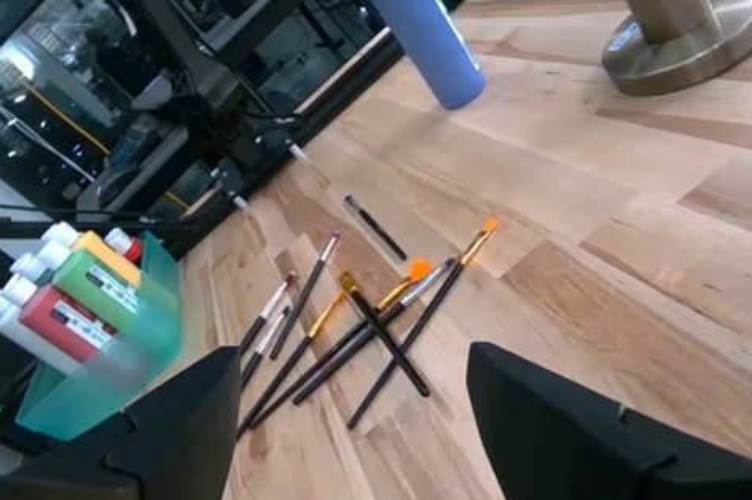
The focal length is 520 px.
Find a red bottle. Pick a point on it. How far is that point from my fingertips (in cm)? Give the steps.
Where the fingertips would meet: at (365, 361), depth ≈ 10.9 cm
Red bottle: at (58, 319), depth ≈ 50.6 cm
Forward = object depth - fingertip depth = 50.6 - 10.9 = 39.7 cm
Right of the fingertips ≈ -26.4 cm
Down from the fingertips ≈ 2.7 cm
Total distance = sqrt(forward^2 + right^2 + down^2) = sqrt(39.7^2 + (-26.4)^2 + 2.7^2) = 47.8 cm
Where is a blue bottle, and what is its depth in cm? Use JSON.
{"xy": [411, 10], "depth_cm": 44.8}
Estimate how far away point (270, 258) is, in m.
0.561
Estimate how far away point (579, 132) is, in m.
0.362
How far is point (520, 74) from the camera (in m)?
0.471
